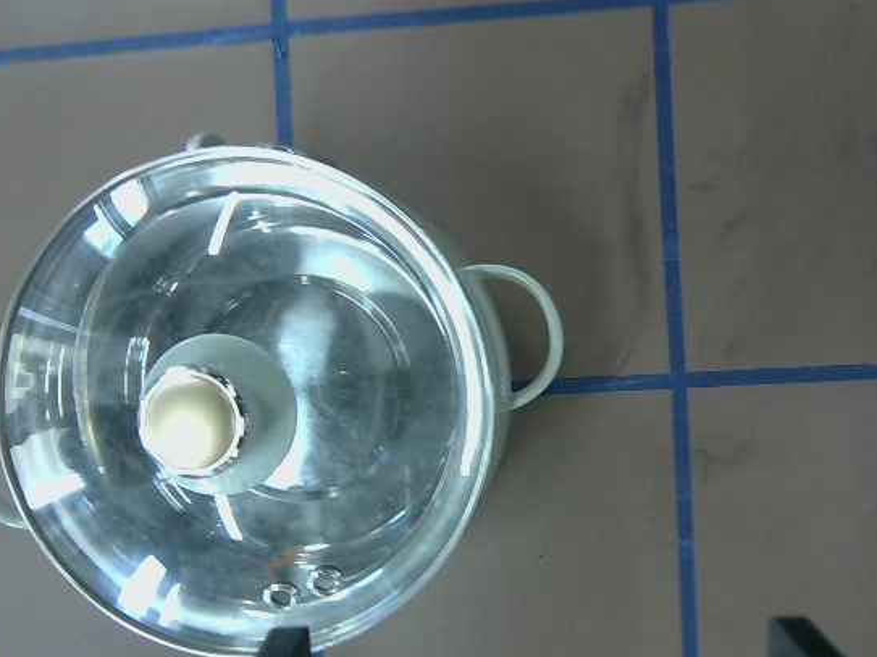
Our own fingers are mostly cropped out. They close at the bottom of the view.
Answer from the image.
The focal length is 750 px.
Looking down the gripper's axis, the fingertips are behind the lid by 153 millimeters.
To line the gripper up with the lid, it needs to move 109 millimeters left.
In the tool frame, the up-or-down offset from the tool line to the lid is 35 millimeters up.
